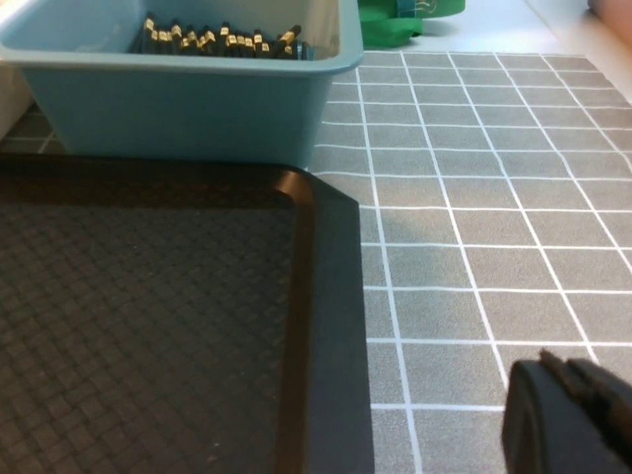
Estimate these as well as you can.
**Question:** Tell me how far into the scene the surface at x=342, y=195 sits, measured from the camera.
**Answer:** approximately 34.3 cm

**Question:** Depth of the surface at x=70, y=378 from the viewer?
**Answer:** approximately 26.9 cm

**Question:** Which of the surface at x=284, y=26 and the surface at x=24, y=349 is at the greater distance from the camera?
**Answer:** the surface at x=284, y=26

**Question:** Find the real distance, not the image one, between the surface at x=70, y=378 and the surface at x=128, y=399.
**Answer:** approximately 3.0 cm

